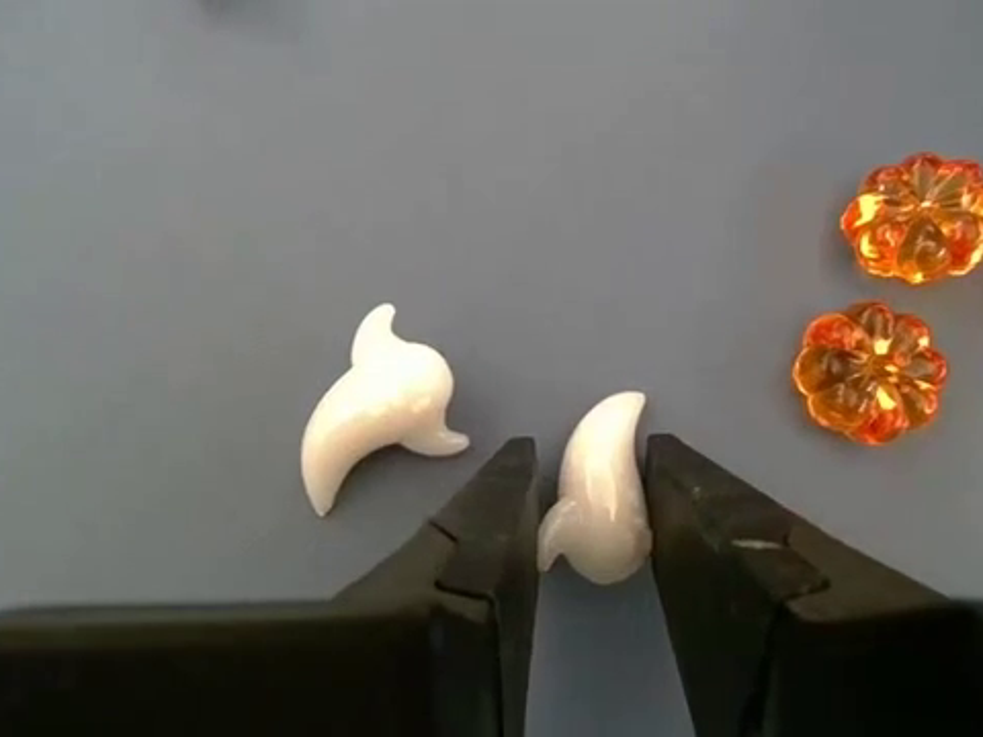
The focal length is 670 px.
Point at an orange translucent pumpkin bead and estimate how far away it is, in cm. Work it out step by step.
Position in the image: (922, 222)
Edges: (902, 161), (944, 275)
Size in pixels = √((944 - 902)² + (275 - 161)²) = 121 px
Actual size ≈ 2.1 cm
Depth = focal length · actual size / size in pixels = 670 · 2.1 / 121 = 11.6 cm
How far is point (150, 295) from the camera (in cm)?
11.8
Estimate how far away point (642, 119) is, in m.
0.12
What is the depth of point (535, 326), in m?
0.12
